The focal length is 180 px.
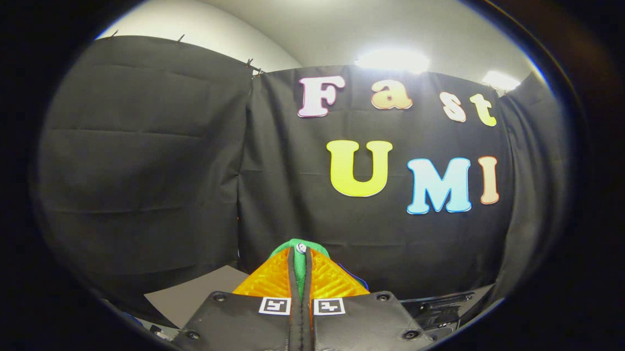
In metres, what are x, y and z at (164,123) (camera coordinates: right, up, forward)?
(-0.641, 0.265, 0.560)

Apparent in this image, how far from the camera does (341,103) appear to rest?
918 millimetres

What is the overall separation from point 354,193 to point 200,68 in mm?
1121

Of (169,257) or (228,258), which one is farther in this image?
(228,258)

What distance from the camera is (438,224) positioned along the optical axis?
0.702 meters

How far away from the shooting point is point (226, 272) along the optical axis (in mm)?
393

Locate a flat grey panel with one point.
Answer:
(194, 297)

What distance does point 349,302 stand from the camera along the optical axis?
62mm

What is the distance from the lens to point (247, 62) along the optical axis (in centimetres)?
96.7

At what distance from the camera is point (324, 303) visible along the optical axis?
0.063 metres

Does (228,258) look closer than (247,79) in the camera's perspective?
Yes

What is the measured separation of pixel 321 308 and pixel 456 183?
966 mm

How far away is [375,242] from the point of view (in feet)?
2.566

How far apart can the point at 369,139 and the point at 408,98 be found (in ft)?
1.294

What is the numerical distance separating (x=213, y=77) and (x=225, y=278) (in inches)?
42.01

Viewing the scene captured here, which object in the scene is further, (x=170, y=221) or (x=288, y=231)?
(x=288, y=231)

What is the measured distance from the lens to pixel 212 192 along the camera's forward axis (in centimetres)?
77.8

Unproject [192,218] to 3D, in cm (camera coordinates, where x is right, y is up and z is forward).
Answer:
(-54.3, -22.6, 67.6)
